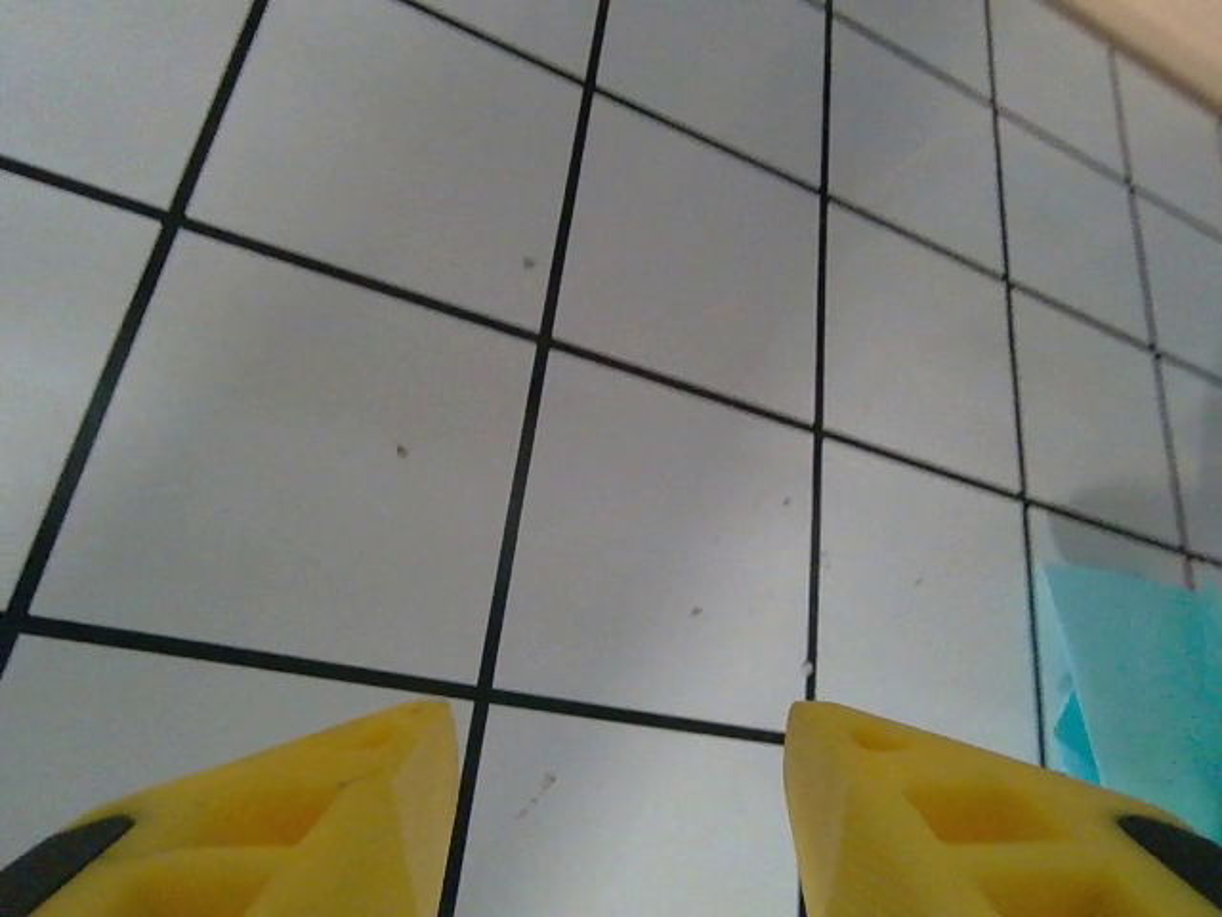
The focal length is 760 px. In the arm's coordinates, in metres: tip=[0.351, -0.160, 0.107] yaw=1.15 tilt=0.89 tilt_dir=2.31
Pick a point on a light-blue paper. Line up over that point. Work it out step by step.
Light-blue paper: pixel (1135, 711)
Spot straight below the gripper: (431, 730)
Gap right in the image ≈ 0.261 m
Gap up in the image ≈ 0.005 m
Image right, in the arm's axes = (cos(yaw), sin(yaw)) = (cos(1.15), sin(1.15)) = (0.408, 0.913)
Image up, in the arm's axes = (-sin(yaw), cos(yaw)) = (-0.913, 0.408)
Move = gap right * image right + gap up * image up = 0.261 * (0.408, 0.913) + 0.005 * (-0.913, 0.408) = (0.102, 0.240) m
Goal = tip + move = (0.351, -0.160) + (0.102, 0.240) = (0.453, 0.080) m
Length of the move = sqrt(0.102^2 + 0.240^2) = 0.261 m
Lined up already (within 0.02 m)? 0.261 >= 0.02, so no
